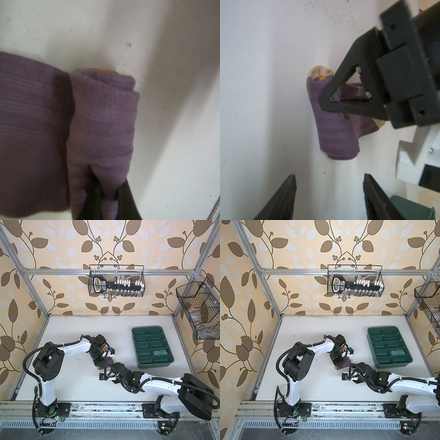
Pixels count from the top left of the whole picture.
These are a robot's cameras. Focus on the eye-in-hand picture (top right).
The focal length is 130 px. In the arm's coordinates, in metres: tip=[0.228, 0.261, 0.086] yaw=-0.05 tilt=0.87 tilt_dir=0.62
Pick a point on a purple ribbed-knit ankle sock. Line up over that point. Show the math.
Purple ribbed-knit ankle sock: at (332, 129)
Spot straight below the gripper: (287, 158)
Gap right in the picture: about 0.043 m
Gap up in the picture: about 0.030 m
Picture right, in the arm's axes = (cos(yaw), sin(yaw)) = (cos(-0.05), sin(-0.05)) = (0.999, -0.050)
Picture up, in the arm's axes = (-sin(yaw), cos(yaw)) = (0.050, 0.999)
Move = gap right * picture right + gap up * picture up = 0.043 * (0.999, -0.050) + 0.030 * (0.050, 0.999) = (0.044, 0.028) m
New position = tip + move = (0.228, 0.261) + (0.044, 0.028) = (0.272, 0.289) m
Distance to move = sqrt(0.044^2 + 0.028^2) = 0.052 m
Lined up already (within 0.02 m)? 0.052 >= 0.02, so no
